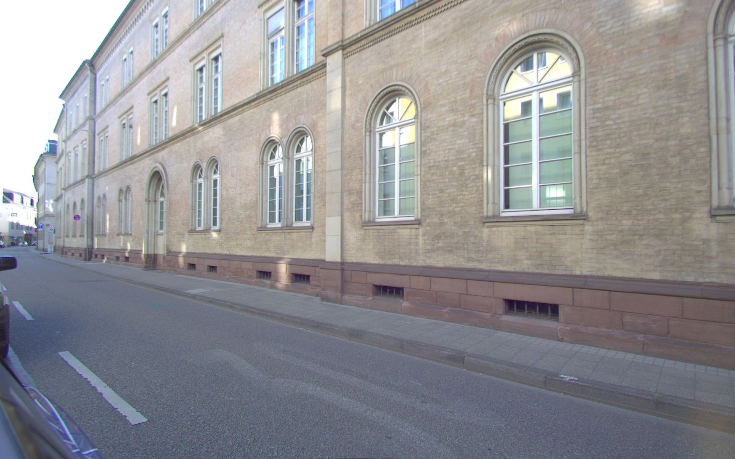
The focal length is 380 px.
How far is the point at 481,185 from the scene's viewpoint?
6.53 meters

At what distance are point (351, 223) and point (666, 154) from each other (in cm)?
569

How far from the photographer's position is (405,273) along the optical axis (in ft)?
24.5

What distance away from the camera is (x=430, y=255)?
23.7ft

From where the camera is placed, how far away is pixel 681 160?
4.73 meters

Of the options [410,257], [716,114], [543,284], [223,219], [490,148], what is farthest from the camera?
[223,219]

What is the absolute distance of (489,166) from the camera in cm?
643

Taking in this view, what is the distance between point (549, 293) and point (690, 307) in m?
1.58

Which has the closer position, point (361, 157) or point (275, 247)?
point (361, 157)

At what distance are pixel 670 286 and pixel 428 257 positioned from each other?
3599 mm

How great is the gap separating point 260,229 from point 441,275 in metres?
6.76

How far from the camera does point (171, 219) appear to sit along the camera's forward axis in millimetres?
17083

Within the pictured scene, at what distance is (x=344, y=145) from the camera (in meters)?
8.88

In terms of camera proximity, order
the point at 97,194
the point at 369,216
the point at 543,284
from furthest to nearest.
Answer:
the point at 97,194, the point at 369,216, the point at 543,284

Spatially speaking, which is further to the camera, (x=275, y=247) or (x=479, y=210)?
(x=275, y=247)

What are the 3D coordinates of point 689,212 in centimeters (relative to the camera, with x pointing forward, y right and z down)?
(463, 397, -19)

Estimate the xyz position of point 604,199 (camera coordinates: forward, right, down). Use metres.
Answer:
(5.26, 3.35, -0.38)

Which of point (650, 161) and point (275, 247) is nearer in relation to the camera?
point (650, 161)

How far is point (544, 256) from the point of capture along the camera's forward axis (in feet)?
19.0

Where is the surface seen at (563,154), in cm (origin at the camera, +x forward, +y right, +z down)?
(626, 331, -117)

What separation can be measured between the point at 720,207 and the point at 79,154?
37.1m

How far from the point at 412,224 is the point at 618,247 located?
11.2 feet

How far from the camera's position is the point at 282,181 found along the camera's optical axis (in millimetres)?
11092
